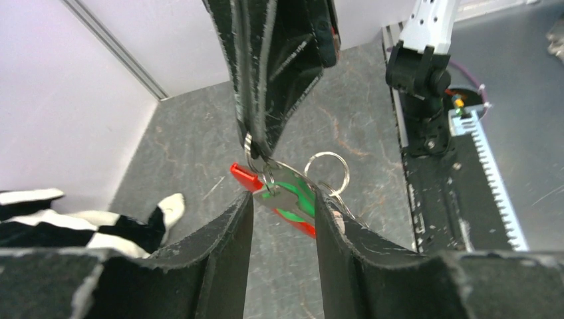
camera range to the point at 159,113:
90 cm.
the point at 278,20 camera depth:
16 cm.
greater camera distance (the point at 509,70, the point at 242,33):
The point at 509,70.
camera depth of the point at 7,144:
58 cm.
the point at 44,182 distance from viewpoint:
63 cm.
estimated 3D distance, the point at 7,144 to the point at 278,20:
71 cm.
